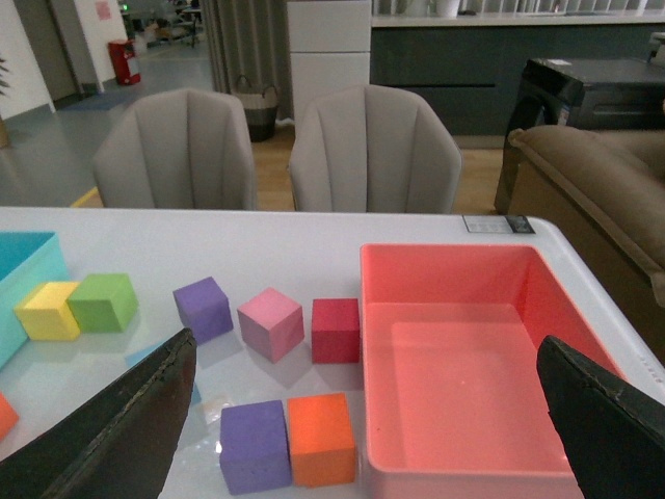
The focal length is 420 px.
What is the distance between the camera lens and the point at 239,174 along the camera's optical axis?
113.4 cm

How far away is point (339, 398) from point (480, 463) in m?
0.161

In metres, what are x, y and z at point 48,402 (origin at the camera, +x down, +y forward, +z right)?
(0.179, 0.496, -0.344)

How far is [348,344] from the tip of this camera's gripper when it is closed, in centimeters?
43.2

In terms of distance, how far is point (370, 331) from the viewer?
23.19 inches

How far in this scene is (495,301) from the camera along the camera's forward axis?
2.067 ft

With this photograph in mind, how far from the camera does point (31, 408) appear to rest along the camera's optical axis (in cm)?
48.9

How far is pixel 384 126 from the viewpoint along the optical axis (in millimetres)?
1089

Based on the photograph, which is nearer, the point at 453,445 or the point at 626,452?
the point at 626,452

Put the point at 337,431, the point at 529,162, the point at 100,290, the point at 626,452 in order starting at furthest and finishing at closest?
the point at 529,162 > the point at 100,290 > the point at 337,431 > the point at 626,452

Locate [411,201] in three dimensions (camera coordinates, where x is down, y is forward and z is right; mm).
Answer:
(-150, 1162, 221)

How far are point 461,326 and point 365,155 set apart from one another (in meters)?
0.648

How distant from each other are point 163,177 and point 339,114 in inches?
22.33

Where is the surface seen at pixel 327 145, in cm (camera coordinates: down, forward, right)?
(-29.0, 109.8, -1.4)

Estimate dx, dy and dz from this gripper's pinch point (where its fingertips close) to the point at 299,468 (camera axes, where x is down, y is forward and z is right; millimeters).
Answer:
(179, 288, -39)

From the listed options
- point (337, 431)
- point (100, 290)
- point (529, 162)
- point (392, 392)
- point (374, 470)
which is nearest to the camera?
point (374, 470)

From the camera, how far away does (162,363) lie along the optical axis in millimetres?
84

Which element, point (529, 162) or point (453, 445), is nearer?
point (453, 445)

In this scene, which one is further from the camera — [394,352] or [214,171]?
[214,171]

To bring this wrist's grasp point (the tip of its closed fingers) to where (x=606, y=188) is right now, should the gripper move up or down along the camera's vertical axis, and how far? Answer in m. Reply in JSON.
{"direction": "up", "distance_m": 0.207}

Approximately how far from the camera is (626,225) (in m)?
1.035

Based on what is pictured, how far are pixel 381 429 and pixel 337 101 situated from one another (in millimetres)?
851

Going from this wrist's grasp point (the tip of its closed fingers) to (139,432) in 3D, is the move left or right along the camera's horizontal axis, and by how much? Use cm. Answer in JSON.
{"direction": "left", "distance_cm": 4.3}

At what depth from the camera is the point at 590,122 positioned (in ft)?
5.469

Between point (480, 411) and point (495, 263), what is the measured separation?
21.4 cm

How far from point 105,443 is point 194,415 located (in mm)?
462

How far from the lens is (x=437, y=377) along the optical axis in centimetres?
51.8
